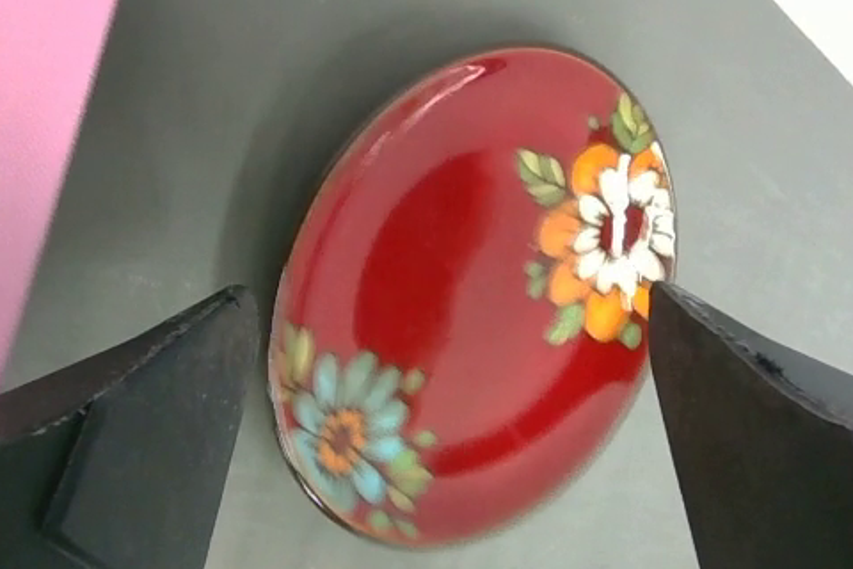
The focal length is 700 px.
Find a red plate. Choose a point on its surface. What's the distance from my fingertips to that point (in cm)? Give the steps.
Where the fingertips would meet: pixel (448, 300), depth ~ 14.9 cm
Red plate: pixel (489, 237), depth ~ 21.4 cm
Ahead = object depth - fingertip depth = 21.4 - 14.9 = 6.5 cm
Right of the fingertips ~ 1.3 cm
Down from the fingertips ~ -1.1 cm
Distance = sqrt(ahead**2 + right**2 + down**2) = sqrt(6.5**2 + 1.3**2 + (-1.1)**2) = 6.7 cm
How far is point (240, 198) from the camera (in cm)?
17.2
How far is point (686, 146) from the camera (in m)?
0.283
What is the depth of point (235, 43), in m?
0.163
